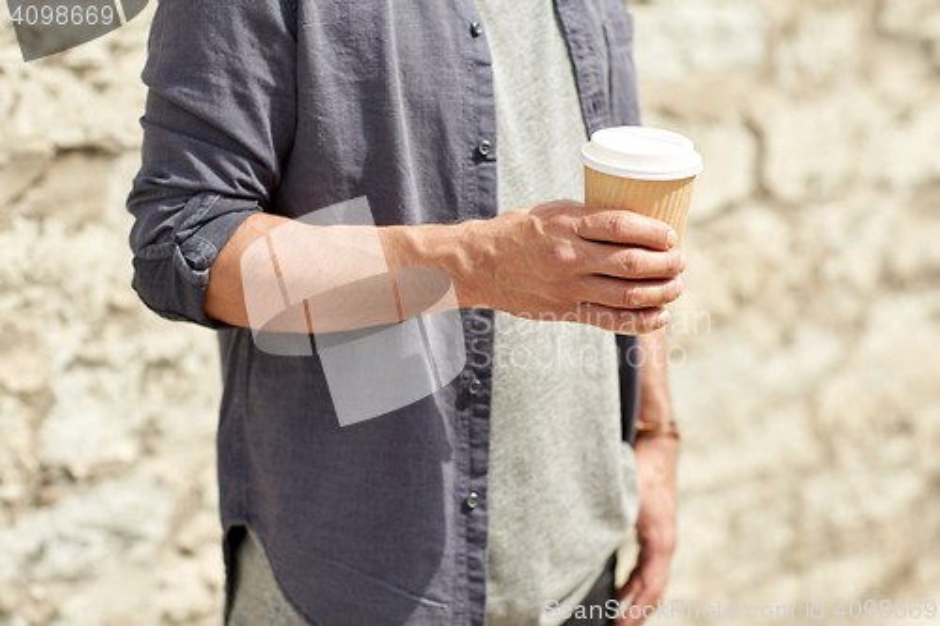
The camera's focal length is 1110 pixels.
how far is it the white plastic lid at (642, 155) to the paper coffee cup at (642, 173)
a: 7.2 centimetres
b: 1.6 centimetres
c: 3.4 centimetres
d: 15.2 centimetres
b: 1.6 centimetres

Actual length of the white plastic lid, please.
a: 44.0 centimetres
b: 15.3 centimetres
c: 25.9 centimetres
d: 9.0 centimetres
d: 9.0 centimetres

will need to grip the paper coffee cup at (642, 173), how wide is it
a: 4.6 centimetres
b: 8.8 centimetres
b: 8.8 centimetres

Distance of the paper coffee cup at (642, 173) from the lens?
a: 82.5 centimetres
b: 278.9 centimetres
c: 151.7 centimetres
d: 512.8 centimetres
a: 82.5 centimetres

